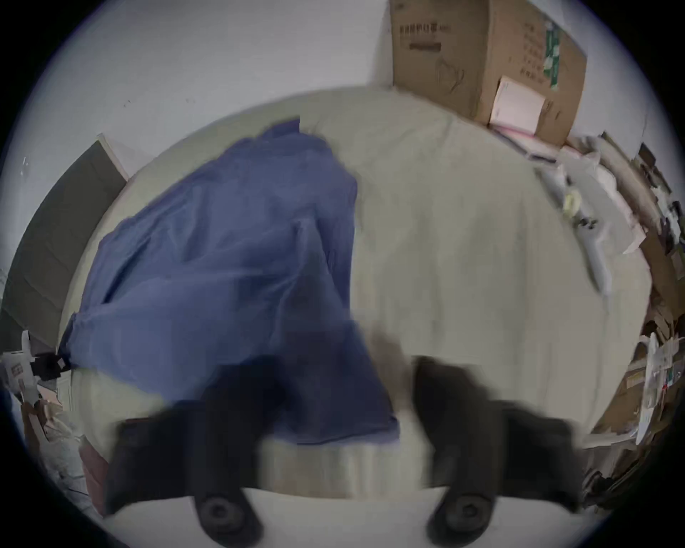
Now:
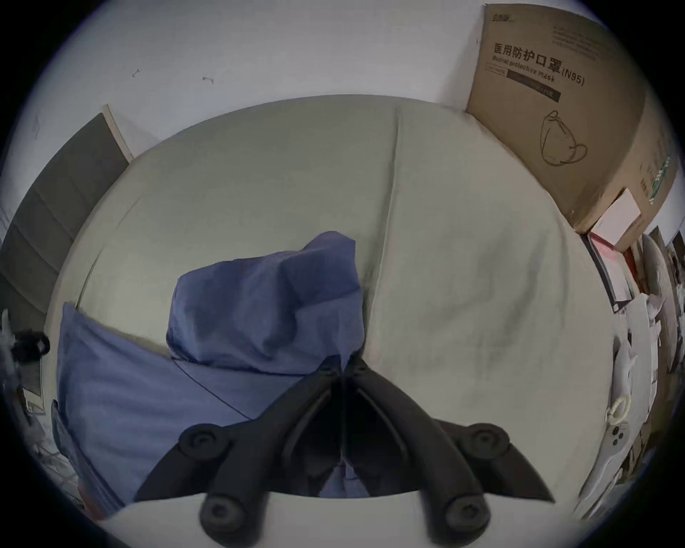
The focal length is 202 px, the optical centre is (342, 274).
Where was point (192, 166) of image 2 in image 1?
[199, 148]
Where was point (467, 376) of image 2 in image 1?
[363, 154]
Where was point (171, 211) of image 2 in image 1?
[195, 164]
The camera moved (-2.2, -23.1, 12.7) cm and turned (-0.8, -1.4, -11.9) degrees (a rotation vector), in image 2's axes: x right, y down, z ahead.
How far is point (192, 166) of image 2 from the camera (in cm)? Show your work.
In image 1: (199, 148)
Lens distortion: too large to triangulate
Depth ≈ 28.4 cm
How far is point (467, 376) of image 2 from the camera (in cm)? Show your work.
In image 1: (363, 154)
Lens distortion: too large to triangulate
Depth ≈ 11.6 cm
